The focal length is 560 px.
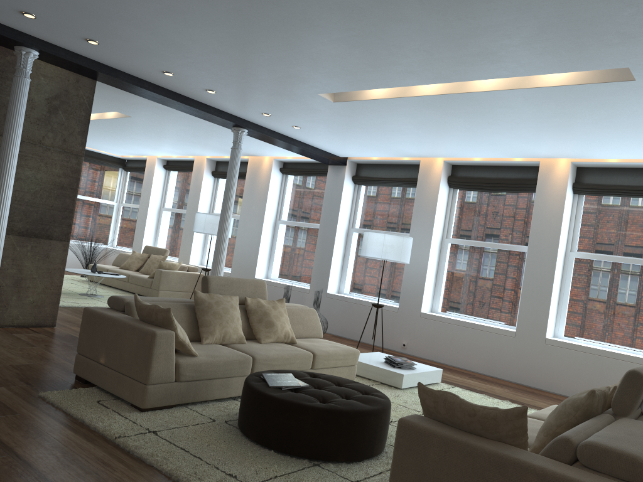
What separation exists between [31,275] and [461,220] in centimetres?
592

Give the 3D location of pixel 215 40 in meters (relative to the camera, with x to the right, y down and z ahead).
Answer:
(-0.92, -1.75, 4.85)

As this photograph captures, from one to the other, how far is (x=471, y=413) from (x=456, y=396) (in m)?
0.11

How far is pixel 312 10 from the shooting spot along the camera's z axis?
3.96 m

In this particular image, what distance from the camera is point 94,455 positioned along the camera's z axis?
3.07 metres

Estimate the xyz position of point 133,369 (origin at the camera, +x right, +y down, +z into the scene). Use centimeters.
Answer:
(-133, 91, 394)

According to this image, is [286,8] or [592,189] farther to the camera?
[592,189]

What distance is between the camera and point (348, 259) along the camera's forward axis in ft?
32.0

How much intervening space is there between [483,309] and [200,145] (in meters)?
5.90

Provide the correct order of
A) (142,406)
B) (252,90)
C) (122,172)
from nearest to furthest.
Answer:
(142,406) < (252,90) < (122,172)

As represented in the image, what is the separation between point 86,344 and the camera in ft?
14.3

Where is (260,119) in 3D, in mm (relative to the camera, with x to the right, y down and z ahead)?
(-836, -1658, 7600)

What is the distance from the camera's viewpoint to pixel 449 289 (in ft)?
27.9

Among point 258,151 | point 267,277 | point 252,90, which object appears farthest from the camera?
point 267,277

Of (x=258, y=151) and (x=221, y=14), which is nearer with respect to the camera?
(x=221, y=14)

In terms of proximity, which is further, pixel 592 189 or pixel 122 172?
pixel 122 172

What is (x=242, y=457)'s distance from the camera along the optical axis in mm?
3318

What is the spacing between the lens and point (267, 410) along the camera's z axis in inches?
139

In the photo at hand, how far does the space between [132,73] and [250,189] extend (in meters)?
4.87

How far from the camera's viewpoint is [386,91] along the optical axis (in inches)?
228

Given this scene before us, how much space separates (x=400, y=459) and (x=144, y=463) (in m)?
1.44

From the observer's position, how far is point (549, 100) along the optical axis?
5076mm

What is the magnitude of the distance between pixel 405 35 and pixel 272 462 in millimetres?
3107
